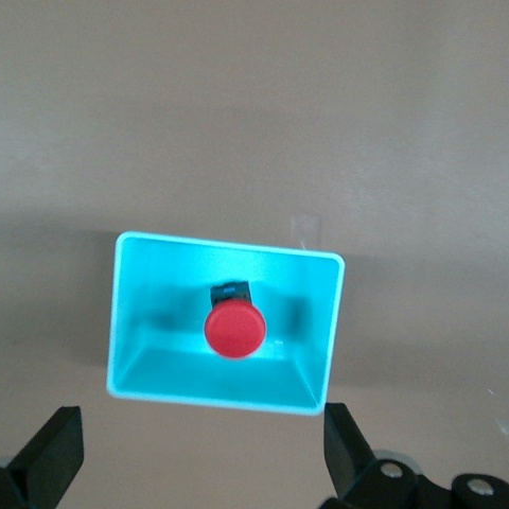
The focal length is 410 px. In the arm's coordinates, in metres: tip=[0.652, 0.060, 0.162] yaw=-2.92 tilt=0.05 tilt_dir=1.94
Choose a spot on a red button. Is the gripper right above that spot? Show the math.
Red button: at (233, 326)
Going straight down, the gripper lands at: (213, 340)
Gap right in the image ≈ 0.012 m
Gap up in the image ≈ 0.009 m
Image right, in the arm's axes = (cos(yaw), sin(yaw)) = (cos(-2.92), sin(-2.92)) = (-0.976, -0.220)
Image up, in the arm's axes = (-sin(yaw), cos(yaw)) = (0.220, -0.976)
Move = gap right · image right + gap up · image up = 0.012 · (-0.976, -0.220) + 0.009 · (0.220, -0.976) = (-0.010, -0.011) m
New position = tip + move = (0.652, 0.060) + (-0.010, -0.011) = (0.642, 0.049) m
Distance to move = √((-0.010)² + (-0.011)²) = 0.015 m
Lined up (within 0.02 m)? 0.015 < 0.02, so yes
